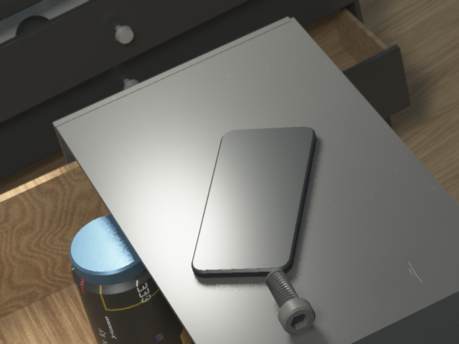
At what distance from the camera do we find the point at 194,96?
159.5cm

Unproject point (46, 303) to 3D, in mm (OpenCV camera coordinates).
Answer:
(-157, 113, 1677)

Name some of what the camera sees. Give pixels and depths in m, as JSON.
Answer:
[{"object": "jar", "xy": [120, 289], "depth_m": 1.497}, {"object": "bolt", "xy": [290, 304], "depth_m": 1.364}]

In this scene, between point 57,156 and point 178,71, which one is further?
point 57,156

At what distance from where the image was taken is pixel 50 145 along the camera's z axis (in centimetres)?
312.0

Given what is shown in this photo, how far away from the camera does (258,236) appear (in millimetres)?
1445

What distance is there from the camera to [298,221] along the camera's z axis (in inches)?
57.10

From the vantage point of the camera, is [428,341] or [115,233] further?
[115,233]

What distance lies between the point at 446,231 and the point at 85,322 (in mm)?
370

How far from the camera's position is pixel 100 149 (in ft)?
5.15

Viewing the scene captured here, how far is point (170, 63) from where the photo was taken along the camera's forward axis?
3146 mm

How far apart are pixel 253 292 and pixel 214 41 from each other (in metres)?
1.77

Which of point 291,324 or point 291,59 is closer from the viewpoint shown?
point 291,324

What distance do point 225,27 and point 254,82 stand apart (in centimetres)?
157.7

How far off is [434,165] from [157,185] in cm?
187.4

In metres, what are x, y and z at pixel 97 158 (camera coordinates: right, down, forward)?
(-0.106, -0.011, 1.562)

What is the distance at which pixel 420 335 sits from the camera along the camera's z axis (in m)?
1.38

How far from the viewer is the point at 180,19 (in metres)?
3.05
